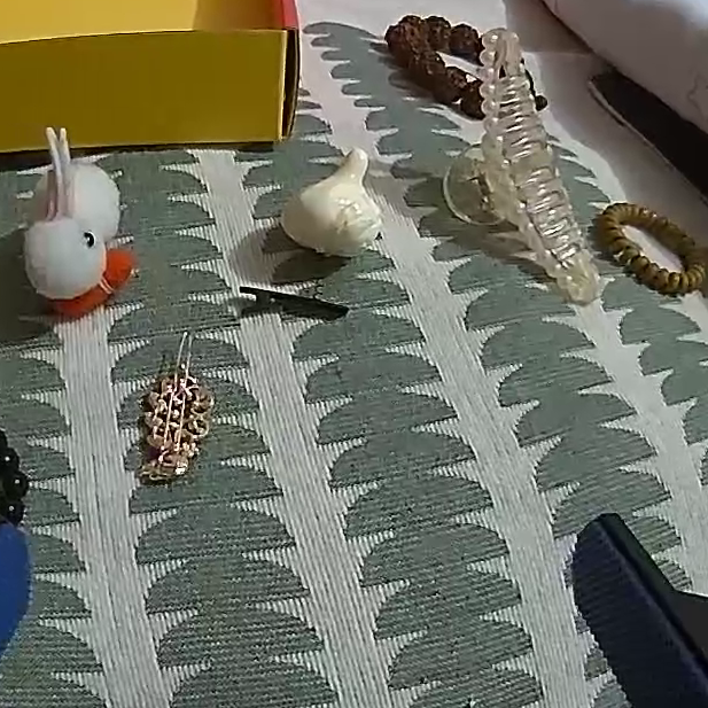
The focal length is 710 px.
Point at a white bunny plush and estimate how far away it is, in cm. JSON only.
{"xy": [76, 235], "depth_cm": 22.5}
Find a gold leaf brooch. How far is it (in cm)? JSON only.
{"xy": [177, 425], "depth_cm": 23.1}
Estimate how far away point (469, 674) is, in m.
0.193
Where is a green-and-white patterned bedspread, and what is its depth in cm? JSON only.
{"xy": [429, 465], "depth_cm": 22.5}
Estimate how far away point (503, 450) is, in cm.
22.8
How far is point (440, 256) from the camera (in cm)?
27.8
